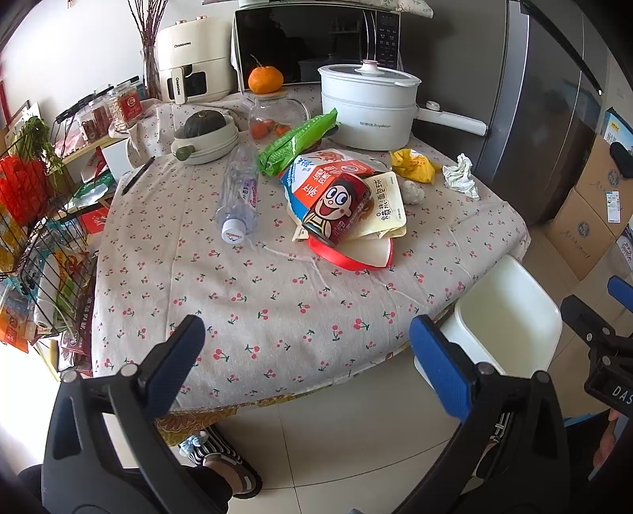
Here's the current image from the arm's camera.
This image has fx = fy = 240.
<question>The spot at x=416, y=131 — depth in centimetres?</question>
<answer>78.7</answer>
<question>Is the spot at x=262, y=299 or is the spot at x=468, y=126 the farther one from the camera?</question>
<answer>spot at x=468, y=126</answer>
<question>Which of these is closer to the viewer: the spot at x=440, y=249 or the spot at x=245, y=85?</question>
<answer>spot at x=440, y=249</answer>
